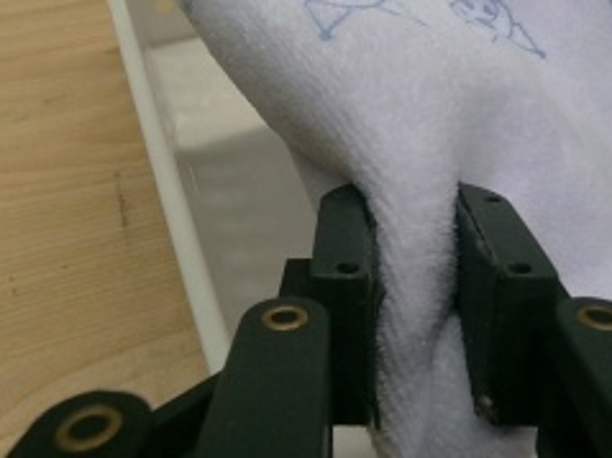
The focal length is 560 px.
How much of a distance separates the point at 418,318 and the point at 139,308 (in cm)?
15.0

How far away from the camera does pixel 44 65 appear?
0.938 feet

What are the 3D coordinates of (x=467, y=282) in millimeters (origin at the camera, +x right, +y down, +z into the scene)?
(26, 9, 88)

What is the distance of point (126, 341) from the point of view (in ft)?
0.69

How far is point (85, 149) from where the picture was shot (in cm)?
25.7

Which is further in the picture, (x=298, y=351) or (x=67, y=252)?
(x=67, y=252)

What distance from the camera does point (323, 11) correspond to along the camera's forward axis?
3.83 inches

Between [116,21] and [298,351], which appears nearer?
[298,351]

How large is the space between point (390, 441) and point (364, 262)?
0.098ft

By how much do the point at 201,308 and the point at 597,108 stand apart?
119 mm

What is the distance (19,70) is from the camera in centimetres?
28.4

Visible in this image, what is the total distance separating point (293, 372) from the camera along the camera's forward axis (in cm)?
6.3

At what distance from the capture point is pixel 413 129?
0.308 feet

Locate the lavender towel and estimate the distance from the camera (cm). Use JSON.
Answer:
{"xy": [579, 98], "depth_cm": 14.7}

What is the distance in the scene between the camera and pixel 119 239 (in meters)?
0.23

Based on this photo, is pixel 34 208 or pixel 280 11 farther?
pixel 34 208

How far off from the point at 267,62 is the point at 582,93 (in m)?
0.10

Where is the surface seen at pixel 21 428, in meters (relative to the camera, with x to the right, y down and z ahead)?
(-0.092, 0.065, 0.194)
